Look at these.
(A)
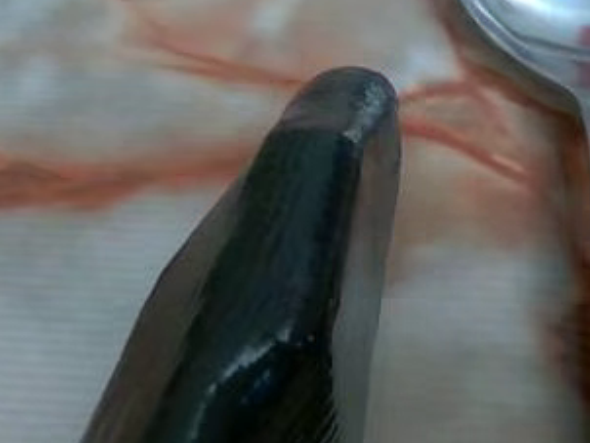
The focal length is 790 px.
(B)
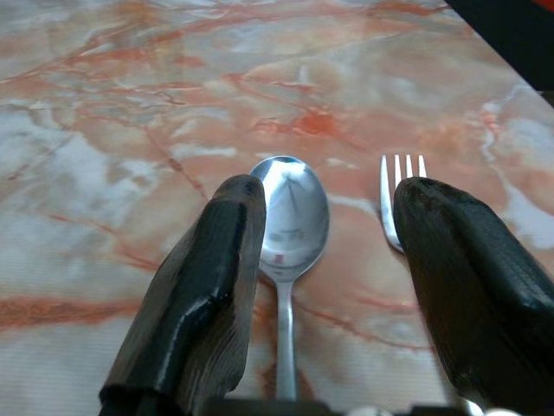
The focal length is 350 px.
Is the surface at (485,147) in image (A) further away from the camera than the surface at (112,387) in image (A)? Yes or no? yes
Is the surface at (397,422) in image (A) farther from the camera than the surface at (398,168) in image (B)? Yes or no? no
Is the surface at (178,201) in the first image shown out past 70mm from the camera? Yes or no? yes
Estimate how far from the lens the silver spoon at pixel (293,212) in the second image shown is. 157mm
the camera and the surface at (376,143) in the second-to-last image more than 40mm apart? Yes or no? yes
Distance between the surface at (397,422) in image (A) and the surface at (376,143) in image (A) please 31mm
